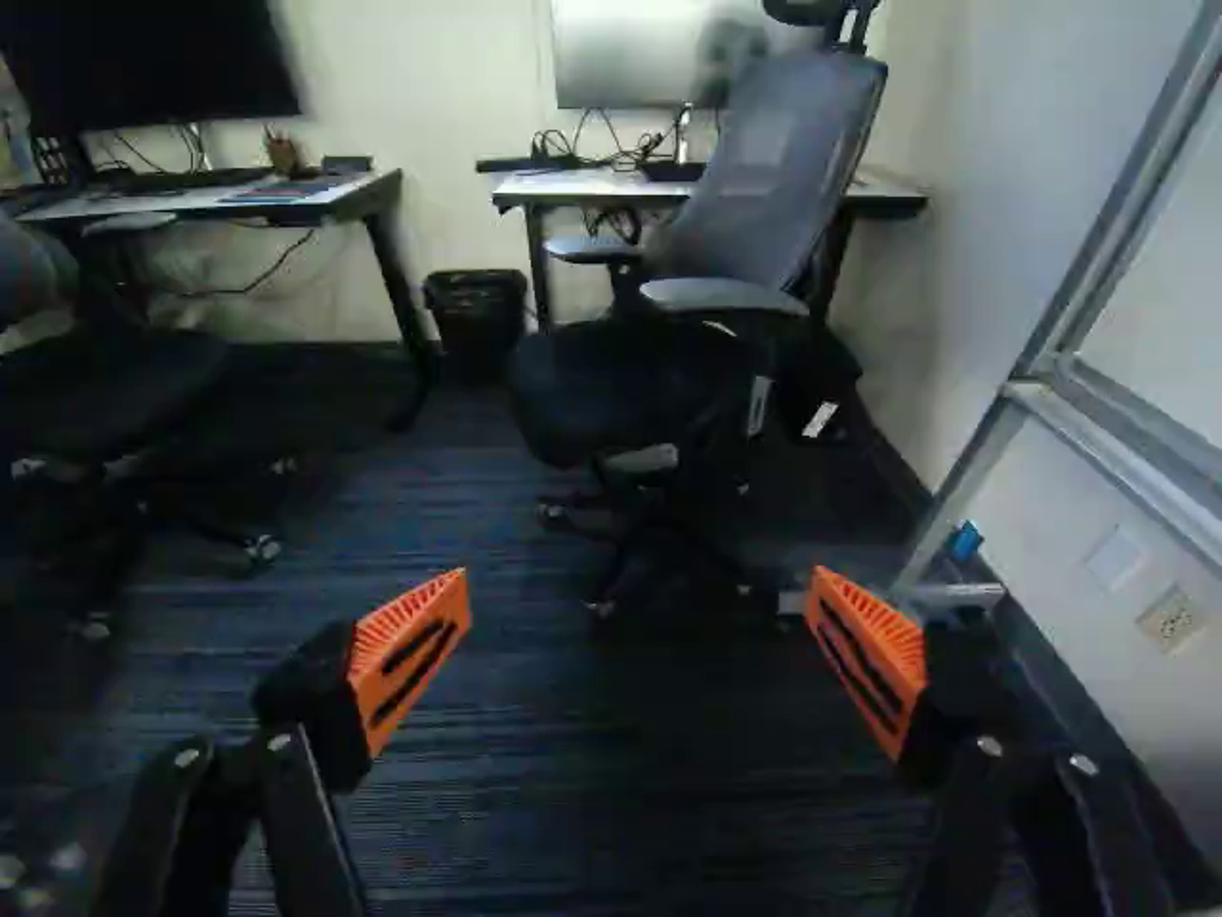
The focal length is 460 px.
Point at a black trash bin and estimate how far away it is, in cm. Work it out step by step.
Position in the image: (478, 306)
Endpoints: (475, 270), (475, 383)
Size in pixels = 383 - 270 = 113 px
True size ≈ 43.9 cm
Distance = focal length · true size / size in pixels = 460 · 43.9 / 113 = 178.7 cm
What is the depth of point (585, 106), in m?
1.409
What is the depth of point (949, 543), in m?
1.230
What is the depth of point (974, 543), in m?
1.153
